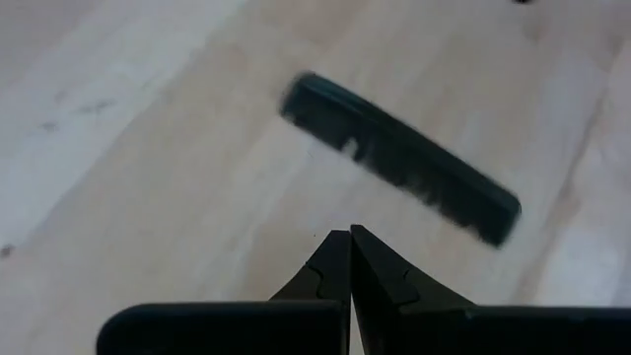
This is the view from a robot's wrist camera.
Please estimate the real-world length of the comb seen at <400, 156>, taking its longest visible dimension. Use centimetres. It comes to about 13.0 cm.
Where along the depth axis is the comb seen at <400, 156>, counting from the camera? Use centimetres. Approximately 15.4 cm.
